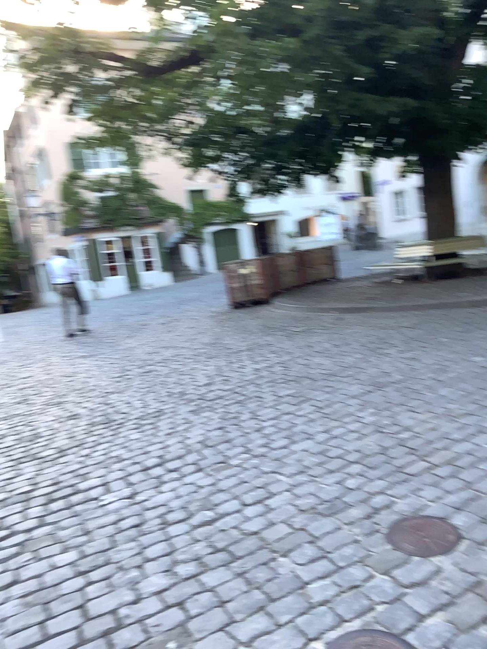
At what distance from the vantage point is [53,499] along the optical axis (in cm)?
312

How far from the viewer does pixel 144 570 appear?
2303 mm

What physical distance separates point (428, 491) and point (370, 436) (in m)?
0.79

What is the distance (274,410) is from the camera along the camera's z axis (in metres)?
4.14

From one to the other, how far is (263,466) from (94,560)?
111cm

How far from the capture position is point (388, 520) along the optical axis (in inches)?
95.0

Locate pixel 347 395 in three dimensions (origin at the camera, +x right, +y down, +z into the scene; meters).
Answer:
(0.84, 0.62, 4.28)

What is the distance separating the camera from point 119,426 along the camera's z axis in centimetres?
432

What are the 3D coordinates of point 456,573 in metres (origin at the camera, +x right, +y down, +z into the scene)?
(0.80, 0.95, 2.00)

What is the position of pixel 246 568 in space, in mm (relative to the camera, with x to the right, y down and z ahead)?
(15, 1029, 2205)

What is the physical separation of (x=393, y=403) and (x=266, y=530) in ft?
6.01

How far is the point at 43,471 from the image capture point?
140 inches

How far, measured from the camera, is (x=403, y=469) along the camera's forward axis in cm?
289

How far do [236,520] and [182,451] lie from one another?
3.44 ft

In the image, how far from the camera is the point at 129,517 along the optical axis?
279 centimetres

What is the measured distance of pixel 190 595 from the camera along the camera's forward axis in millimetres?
2084
